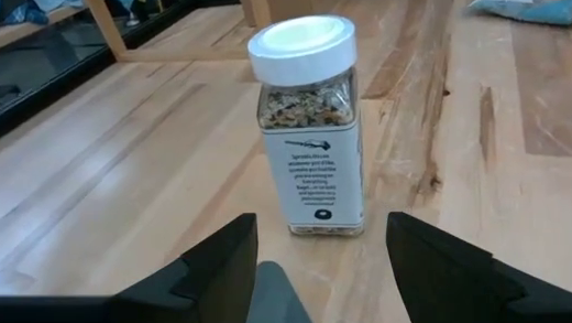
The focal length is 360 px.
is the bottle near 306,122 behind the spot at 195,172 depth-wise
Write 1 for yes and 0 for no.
0
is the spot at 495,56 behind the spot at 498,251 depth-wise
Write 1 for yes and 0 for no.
1
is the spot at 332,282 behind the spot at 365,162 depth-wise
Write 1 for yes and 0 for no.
0
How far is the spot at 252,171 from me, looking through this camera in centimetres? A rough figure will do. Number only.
26
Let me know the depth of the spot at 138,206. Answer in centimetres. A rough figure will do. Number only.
26
